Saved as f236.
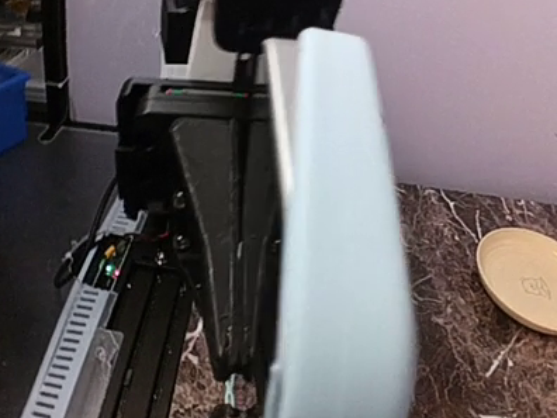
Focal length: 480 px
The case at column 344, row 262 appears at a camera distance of 6 cm.
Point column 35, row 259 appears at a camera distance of 50 cm.
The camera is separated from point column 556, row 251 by 63 cm.
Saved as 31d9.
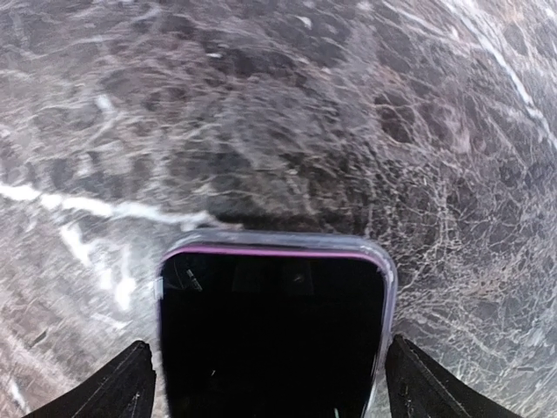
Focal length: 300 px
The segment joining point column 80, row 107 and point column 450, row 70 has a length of 15 cm.
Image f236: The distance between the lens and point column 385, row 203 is 6 cm.
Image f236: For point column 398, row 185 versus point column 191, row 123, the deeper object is point column 398, row 185.
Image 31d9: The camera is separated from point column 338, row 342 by 9 cm.
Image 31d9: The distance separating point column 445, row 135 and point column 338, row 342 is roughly 8 cm.
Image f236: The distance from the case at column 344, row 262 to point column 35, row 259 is 53 cm.
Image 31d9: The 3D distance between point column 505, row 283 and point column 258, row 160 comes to 12 cm.
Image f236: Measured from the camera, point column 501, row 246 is 63 cm away.
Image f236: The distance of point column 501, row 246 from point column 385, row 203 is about 64 cm.
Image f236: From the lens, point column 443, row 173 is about 81 cm away.
